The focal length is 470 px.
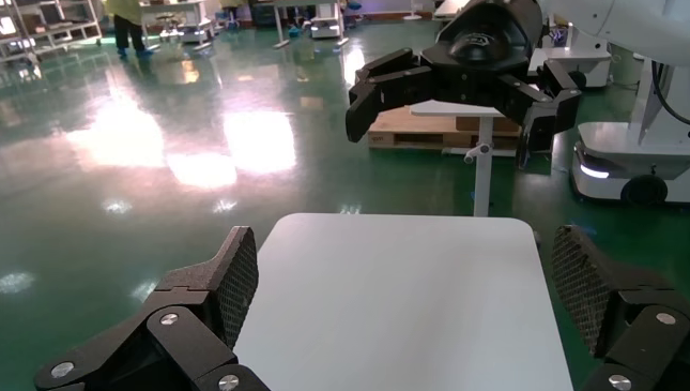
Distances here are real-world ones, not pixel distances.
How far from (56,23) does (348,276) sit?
23.827 ft

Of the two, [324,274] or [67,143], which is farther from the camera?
[67,143]

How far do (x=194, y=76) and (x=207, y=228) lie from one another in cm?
276.9

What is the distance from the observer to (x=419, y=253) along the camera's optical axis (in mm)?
835

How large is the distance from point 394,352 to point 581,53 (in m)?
3.529

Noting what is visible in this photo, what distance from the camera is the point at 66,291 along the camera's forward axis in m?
2.063

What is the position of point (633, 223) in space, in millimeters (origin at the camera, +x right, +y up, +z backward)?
(1304, -125, -2027)

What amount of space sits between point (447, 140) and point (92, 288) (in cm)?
212.9

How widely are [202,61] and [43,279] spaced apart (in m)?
3.569

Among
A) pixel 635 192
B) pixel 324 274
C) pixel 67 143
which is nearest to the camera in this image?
pixel 324 274

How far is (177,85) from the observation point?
4.521 meters

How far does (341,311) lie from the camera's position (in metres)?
0.712

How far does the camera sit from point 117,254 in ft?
7.506

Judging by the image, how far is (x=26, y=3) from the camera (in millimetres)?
6154

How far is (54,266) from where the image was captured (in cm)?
221.6

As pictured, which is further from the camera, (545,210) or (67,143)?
(67,143)

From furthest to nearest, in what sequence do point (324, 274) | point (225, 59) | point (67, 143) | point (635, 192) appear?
point (225, 59) > point (67, 143) > point (635, 192) > point (324, 274)

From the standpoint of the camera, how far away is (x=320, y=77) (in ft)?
15.305

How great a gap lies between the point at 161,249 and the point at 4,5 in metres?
5.485

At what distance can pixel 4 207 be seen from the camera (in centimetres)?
267.7

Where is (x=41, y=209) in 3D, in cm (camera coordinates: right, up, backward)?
(-168.9, -8.0, -265.5)

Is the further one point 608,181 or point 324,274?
point 608,181

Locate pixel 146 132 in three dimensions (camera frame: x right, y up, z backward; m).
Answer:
(-1.478, 0.467, -3.554)
